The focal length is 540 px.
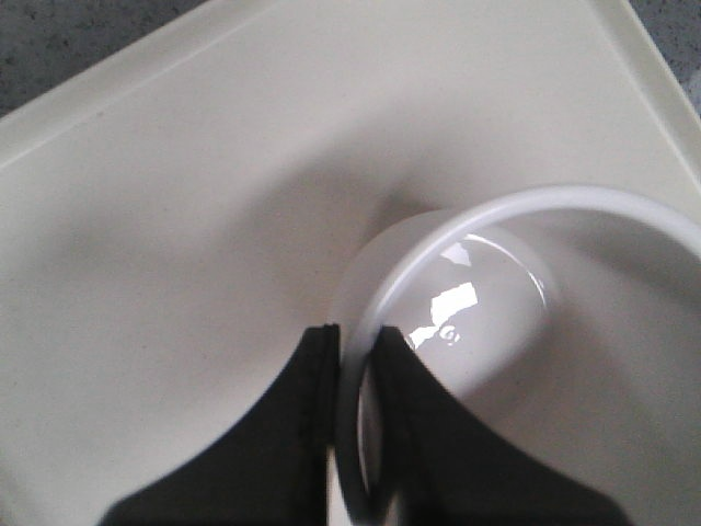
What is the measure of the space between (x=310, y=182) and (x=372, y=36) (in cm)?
6.3

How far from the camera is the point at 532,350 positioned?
187 millimetres

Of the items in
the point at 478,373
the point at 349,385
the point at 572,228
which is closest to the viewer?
the point at 349,385

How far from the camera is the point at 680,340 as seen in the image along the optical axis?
141mm

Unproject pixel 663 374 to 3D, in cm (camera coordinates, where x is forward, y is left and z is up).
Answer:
(14.7, -8.4, -3.7)

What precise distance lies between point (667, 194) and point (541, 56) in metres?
0.081

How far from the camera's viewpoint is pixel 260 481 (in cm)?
6.3

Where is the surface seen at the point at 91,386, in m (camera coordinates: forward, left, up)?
(0.183, 0.088, -0.050)

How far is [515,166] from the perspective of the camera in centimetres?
22.0

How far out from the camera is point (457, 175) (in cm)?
21.5

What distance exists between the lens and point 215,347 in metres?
0.192

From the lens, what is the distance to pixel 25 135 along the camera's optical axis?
0.179 metres

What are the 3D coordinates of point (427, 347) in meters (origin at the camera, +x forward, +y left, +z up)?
(0.188, -0.027, -0.038)

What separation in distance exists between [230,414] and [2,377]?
75 millimetres

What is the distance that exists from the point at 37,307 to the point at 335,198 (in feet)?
0.356

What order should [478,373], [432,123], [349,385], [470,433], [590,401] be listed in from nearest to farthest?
[470,433], [349,385], [590,401], [478,373], [432,123]

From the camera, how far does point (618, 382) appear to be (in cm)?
15.9

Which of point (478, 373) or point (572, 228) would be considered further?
point (478, 373)

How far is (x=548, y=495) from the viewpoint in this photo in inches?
2.42

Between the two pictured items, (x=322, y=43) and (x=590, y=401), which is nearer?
(x=590, y=401)

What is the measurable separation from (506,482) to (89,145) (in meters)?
0.175

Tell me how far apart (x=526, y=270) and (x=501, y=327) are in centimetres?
2.2
